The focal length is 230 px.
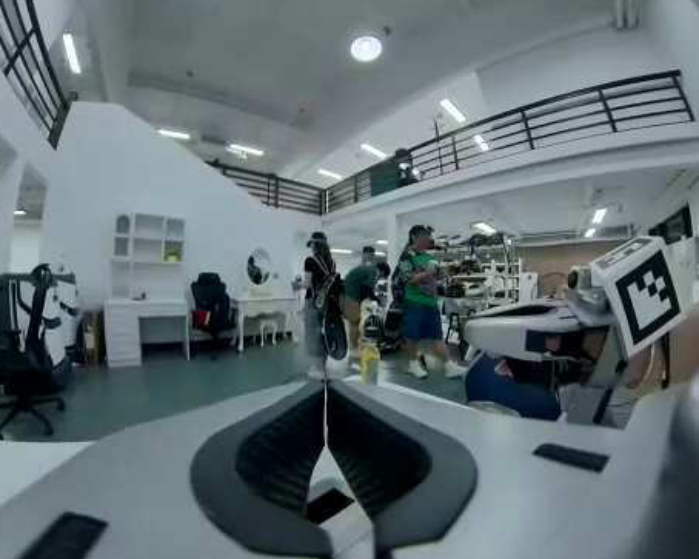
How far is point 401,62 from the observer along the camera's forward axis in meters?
3.58

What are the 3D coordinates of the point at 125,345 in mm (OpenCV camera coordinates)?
(-2486, 804, 1894)

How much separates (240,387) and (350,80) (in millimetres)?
6351

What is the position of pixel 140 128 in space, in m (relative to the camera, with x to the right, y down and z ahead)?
(-2.872, -2.106, 2.101)

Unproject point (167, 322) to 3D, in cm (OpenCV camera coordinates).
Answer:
(-256.2, 65.7, 270.6)

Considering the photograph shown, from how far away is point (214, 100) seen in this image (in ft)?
14.43

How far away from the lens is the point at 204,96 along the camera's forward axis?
4.18 m

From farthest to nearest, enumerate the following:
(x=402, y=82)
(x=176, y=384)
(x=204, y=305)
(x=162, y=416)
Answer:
(x=402, y=82) > (x=204, y=305) > (x=176, y=384) > (x=162, y=416)

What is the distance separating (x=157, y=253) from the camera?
8.094ft

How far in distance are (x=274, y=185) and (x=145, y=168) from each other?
128.75 inches

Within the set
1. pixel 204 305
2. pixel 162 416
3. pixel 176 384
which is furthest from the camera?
pixel 204 305

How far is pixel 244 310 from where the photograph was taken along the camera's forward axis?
3.05 m

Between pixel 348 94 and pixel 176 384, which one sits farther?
pixel 348 94

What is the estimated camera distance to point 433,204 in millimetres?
3939

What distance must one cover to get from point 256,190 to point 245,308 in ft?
10.94

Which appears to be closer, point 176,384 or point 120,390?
point 120,390

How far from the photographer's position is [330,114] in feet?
17.94

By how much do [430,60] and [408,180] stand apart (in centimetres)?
245.2

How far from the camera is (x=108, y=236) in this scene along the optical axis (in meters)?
1.99

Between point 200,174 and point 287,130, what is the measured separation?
14.757 ft

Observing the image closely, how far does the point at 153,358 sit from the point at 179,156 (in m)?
2.85

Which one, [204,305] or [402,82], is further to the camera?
[402,82]

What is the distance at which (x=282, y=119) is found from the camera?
18.530ft
